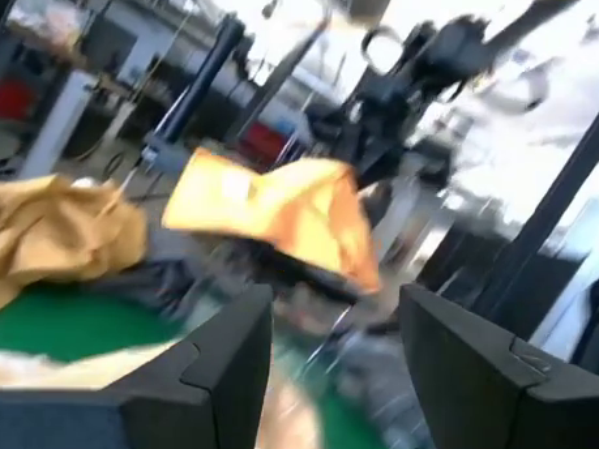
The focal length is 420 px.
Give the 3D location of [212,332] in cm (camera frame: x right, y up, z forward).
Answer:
(-1.6, -2.0, 7.6)

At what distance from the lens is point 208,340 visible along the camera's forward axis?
7.3 centimetres

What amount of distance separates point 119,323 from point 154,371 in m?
0.492

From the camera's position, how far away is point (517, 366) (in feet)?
0.208

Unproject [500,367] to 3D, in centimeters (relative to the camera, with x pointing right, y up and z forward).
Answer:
(3.0, -2.2, 6.3)

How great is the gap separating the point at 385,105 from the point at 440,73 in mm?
70

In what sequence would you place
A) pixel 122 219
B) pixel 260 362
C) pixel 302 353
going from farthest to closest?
pixel 302 353 → pixel 122 219 → pixel 260 362

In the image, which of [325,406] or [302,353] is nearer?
[325,406]

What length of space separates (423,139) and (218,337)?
0.441m

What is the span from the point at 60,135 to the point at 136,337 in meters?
3.131

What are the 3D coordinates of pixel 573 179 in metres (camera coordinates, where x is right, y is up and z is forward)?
(0.484, 0.079, 0.742)

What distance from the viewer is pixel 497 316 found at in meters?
0.764

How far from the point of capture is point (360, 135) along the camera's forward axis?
50.1 cm

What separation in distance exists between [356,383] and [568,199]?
0.492 meters

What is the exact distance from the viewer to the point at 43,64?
10.493 ft

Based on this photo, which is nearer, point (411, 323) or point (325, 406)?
point (411, 323)

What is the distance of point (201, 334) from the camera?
0.076 metres

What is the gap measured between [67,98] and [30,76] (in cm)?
41.6

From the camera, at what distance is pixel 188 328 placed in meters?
0.588

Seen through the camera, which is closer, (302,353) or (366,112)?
(366,112)

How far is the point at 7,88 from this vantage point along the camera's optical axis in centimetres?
303.2

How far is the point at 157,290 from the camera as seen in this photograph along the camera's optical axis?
56.5cm

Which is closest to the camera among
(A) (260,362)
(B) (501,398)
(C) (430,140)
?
(B) (501,398)
